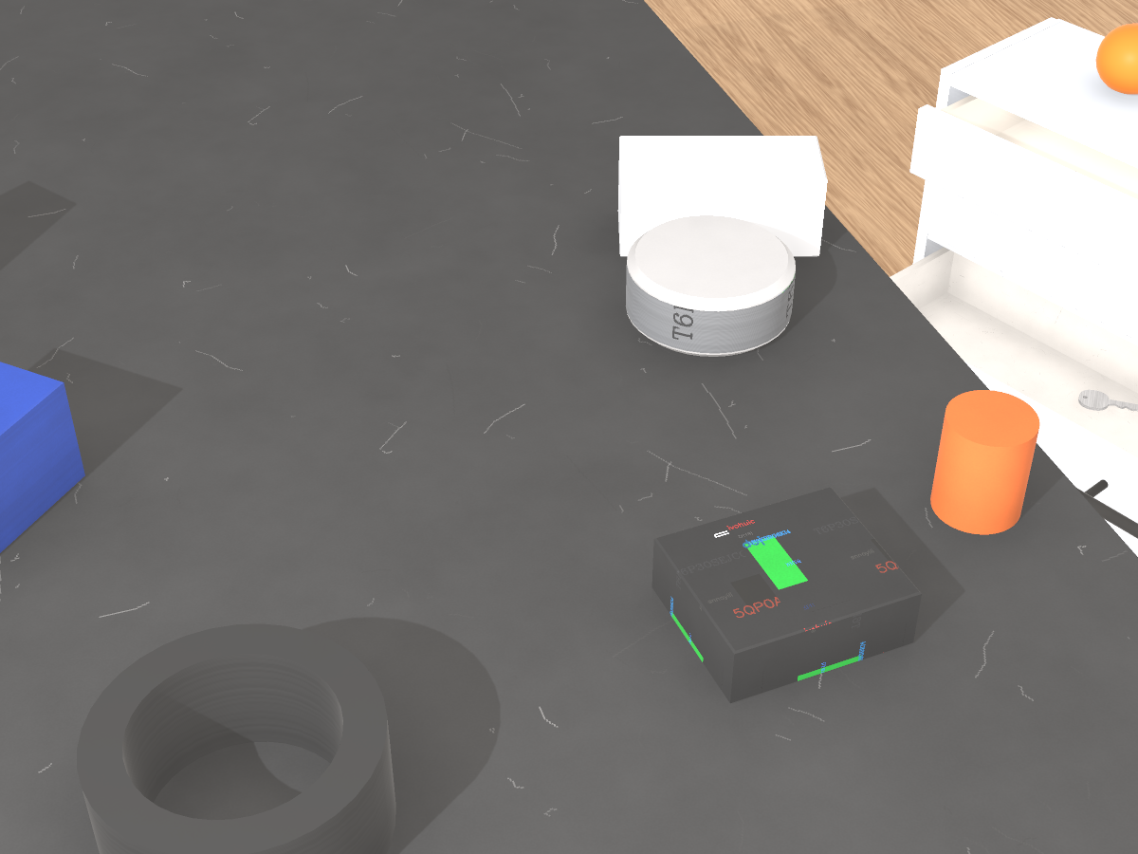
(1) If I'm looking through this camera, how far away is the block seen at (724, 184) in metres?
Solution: Approx. 0.893 m.
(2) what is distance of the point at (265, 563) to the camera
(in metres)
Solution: Approx. 0.732 m.
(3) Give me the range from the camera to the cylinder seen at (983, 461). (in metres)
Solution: Approx. 0.721 m.
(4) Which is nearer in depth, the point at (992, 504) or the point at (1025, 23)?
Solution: The point at (992, 504).
